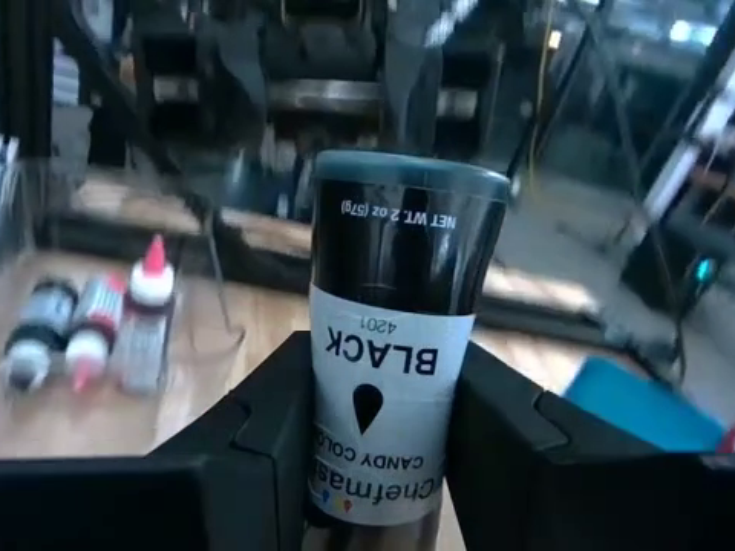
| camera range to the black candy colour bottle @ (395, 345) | 8 cm. |
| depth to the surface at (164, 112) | 25 cm. |
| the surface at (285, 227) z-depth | 67 cm. |
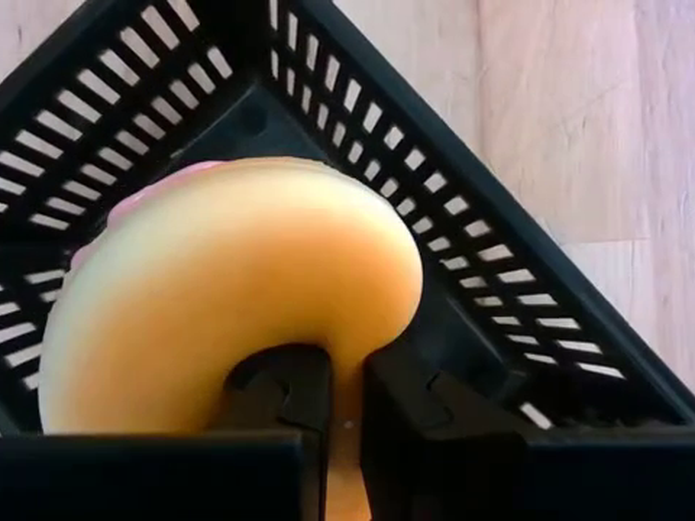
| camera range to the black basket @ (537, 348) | 13 cm. |
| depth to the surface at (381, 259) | 8 cm. |
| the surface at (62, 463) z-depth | 3 cm. |
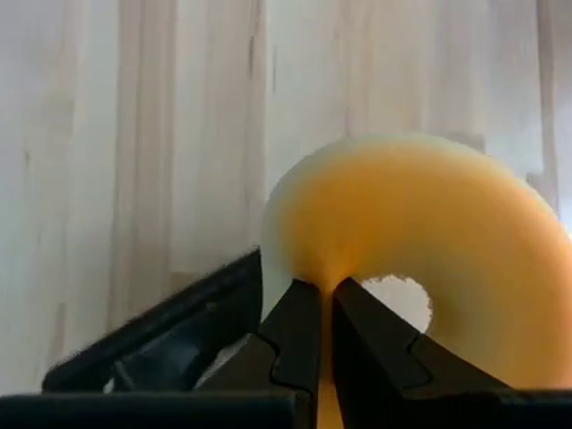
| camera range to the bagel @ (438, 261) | 10 cm. |
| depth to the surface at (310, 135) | 24 cm. |
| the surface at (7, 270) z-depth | 20 cm. |
